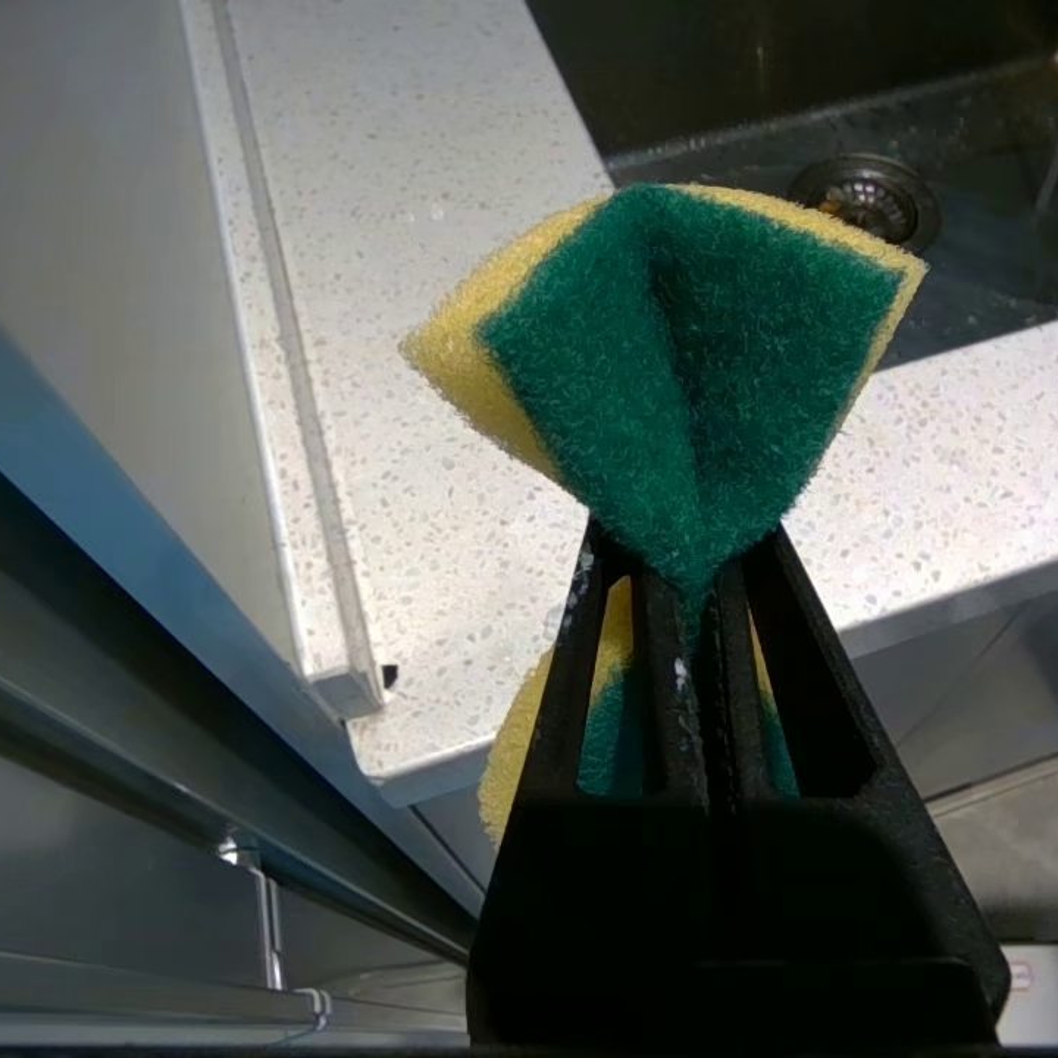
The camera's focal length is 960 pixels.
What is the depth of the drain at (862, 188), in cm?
77.1
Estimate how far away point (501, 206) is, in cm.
44.1
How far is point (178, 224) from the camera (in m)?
0.304
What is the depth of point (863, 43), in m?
0.744
